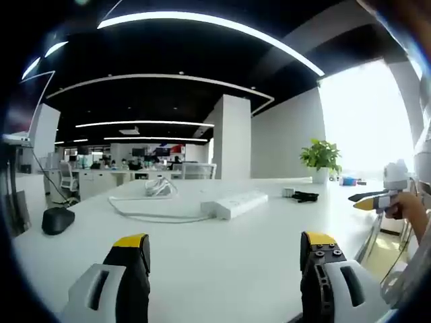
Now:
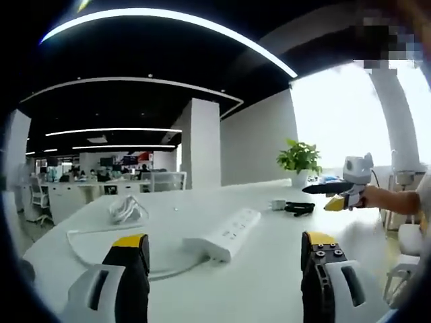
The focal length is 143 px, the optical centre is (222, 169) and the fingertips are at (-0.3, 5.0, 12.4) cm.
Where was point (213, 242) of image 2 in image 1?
[220, 204]
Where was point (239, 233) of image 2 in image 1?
[243, 203]
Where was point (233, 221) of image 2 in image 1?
[242, 196]
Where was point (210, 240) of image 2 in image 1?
[219, 202]
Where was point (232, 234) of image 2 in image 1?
[237, 202]
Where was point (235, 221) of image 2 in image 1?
[244, 197]
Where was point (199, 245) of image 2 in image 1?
[211, 207]
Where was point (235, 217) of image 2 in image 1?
[245, 194]
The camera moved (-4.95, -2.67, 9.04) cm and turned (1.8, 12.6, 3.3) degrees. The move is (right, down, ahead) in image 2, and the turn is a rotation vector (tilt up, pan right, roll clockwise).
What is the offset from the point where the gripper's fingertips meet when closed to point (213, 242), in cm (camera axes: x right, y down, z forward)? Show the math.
Same point in image 1: (220, 204)
Lens distortion: too large to triangulate
Estimated depth ≈ 19.9 cm
Right of the camera ≈ -1.4 cm
Down from the camera ≈ 11.2 cm
From the fingertips = (right, down, depth) − fingertips = (-1.4, 11.2, 19.9) − (-0.3, 5.0, 12.4) = (-1.1, 6.2, 7.5) cm
Between the fingers? no
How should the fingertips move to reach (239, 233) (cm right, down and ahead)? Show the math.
Same point in image 1: (243, 203)
Lens distortion: small
With the camera's turn undone = (243, 203) rotated by (-1.8, -12.6, -3.3) degrees = (213, 207)
Disparity in x = 213 − 239 = -26 px
Pixels from centre = 213 − 222 = -9 px
Depth = (focal length × move right − pixels from centre × move ahead) ÷ disparity = (143 × (-4.95) − (-9) × 9.04) ÷ (-26) = (-707.85 − (-81.36)) ÷ (-26) = -626.49 ÷ (-26) = 24.1 cm
Right of the camera ≈ 3.2 cm
Down from the camera ≈ 11.7 cm
From the fingertips = (right, down, depth) − fingertips = (3.2, 11.7, 24.1) − (-0.3, 5.0, 12.4) = (3.5, 6.7, 11.7) cm
Between the fingers? no
